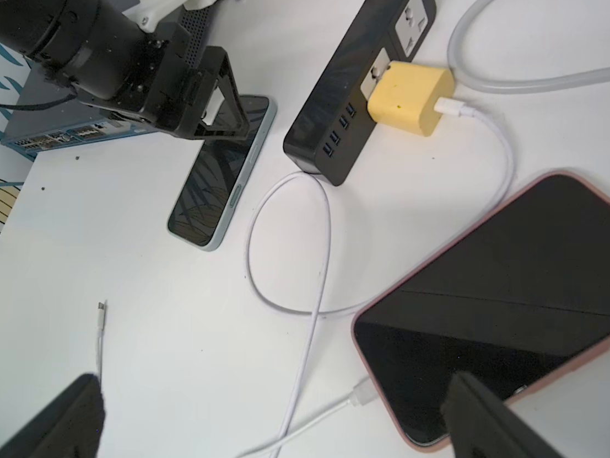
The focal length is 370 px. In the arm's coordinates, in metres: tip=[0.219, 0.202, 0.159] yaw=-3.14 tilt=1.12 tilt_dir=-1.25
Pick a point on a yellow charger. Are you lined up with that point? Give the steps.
Yellow charger: pixel (410, 106)
Going straight down, the gripper lands at: (416, 415)
Offset right in the image: about 0.032 m
Offset up in the image: about 0.166 m
Image right, in the arm's axes = (cos(yaw), sin(yaw)) = (cos(-3.14), sin(-3.14)) = (-1.000, -0.002)
Image up, in the arm's axes = (-sin(yaw), cos(yaw)) = (0.002, -1.000)
Move = offset right * image right + offset up * image up = 0.032 * (-1.000, -0.002) + 0.166 * (0.002, -1.000) = (-0.032, -0.166) m
Target = tip + move = (0.219, 0.202) + (-0.032, -0.166) = (0.187, 0.036) m
Distance to move = sqrt((-0.032)^2 + (-0.166)^2) = 0.169 m
Lined up (within 0.02 m)? 0.169 >= 0.02, so no
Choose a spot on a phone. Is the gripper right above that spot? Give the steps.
Phone: pixel (525, 296)
Going straight down, the gripper lands at: (416, 415)
Offset right in the image: about 0.063 m
Offset up in the image: about 0.048 m
Image right, in the arm's axes = (cos(yaw), sin(yaw)) = (cos(-3.14), sin(-3.14)) = (-1.000, -0.002)
Image up, in the arm's axes = (-sin(yaw), cos(yaw)) = (0.002, -1.000)
Move = offset right * image right + offset up * image up = 0.063 * (-1.000, -0.002) + 0.048 * (0.002, -1.000) = (-0.063, -0.048) m
Target = tip + move = (0.219, 0.202) + (-0.063, -0.048) = (0.156, 0.154) m
Distance to move = sqrt((-0.063)^2 + (-0.048)^2) = 0.079 m
Lined up (within 0.02 m)? 0.079 >= 0.02, so no
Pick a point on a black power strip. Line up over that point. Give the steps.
Black power strip: pixel (359, 79)
Going straight down, the gripper lands at: (416, 415)
Offset right in the image: about 0.007 m, after correcting for the viewing angle (in raw pixels, the point is left of the landing spot)
Offset up in the image: about 0.186 m
Image right, in the arm's axes = (cos(yaw), sin(yaw)) = (cos(-3.14), sin(-3.14)) = (-1.000, -0.002)
Image up, in the arm's axes = (-sin(yaw), cos(yaw)) = (0.002, -1.000)
Move = offset right * image right + offset up * image up = 0.007 * (-1.000, -0.002) + 0.186 * (0.002, -1.000) = (-0.007, -0.186) m
Target = tip + move = (0.219, 0.202) + (-0.007, -0.186) = (0.212, 0.016) m
Distance to move = sqrt((-0.007)^2 + (-0.186)^2) = 0.186 m
Lined up already (within 0.02 m)? 0.186 >= 0.02, so no
